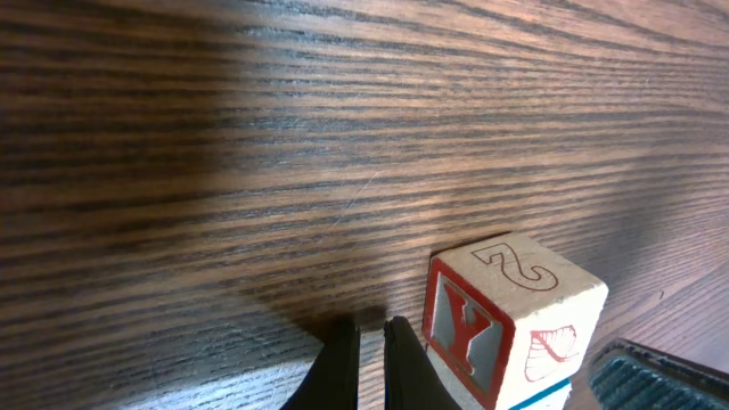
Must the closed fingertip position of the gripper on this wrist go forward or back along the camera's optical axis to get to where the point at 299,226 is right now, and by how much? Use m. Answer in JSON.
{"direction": "back", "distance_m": 0.018}

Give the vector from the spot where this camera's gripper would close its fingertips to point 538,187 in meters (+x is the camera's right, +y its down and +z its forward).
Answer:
(0.051, -0.039, 0.012)

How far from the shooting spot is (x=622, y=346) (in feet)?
0.374

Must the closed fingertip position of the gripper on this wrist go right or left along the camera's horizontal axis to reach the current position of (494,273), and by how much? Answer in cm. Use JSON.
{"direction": "right", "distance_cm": 3.2}

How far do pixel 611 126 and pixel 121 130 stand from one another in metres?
0.127

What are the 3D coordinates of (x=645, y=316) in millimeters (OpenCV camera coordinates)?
(144, 57, 189)

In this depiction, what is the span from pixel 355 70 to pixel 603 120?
8.3cm

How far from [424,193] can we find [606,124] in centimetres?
6.6

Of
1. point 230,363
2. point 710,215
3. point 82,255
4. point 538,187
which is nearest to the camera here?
point 82,255

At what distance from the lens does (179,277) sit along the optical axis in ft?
0.229

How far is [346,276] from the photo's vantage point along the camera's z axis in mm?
88

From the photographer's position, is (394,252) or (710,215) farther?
(710,215)

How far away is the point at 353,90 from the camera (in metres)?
0.071

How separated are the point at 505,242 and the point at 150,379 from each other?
9.1 cm

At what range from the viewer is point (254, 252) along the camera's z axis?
0.075 meters

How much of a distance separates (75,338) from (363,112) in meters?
0.067

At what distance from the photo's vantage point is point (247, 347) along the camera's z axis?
8.3cm

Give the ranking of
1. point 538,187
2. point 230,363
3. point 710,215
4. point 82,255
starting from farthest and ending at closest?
1. point 710,215
2. point 538,187
3. point 230,363
4. point 82,255

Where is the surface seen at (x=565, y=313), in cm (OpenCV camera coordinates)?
(4.5, 2.4, 8.2)

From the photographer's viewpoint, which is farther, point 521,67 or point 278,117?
point 521,67

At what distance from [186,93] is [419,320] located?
0.083 m

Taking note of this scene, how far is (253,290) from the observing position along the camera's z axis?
0.257 feet

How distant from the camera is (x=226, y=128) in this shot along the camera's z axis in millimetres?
63

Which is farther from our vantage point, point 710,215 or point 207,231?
point 710,215

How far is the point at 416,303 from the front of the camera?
0.103 meters

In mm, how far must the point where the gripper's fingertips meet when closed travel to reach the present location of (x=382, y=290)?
13

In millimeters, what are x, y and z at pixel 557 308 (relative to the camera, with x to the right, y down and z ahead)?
(42, 22, 80)
